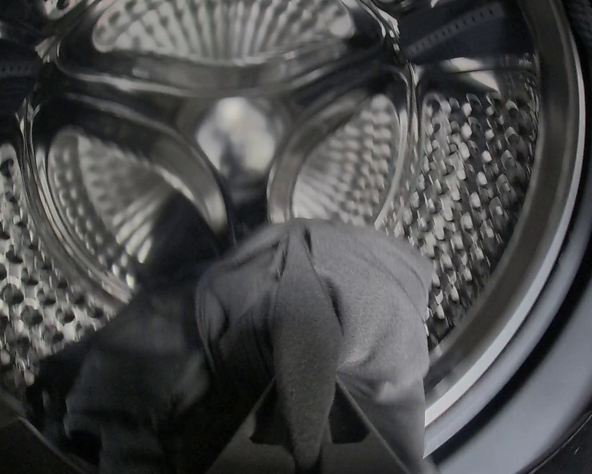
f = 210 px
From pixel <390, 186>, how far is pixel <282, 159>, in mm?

185mm

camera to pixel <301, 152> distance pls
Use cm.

20.7cm

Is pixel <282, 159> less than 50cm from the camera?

Yes

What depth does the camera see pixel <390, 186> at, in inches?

11.8in

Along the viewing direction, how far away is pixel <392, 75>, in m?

0.210m

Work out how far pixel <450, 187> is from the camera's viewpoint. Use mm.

217mm

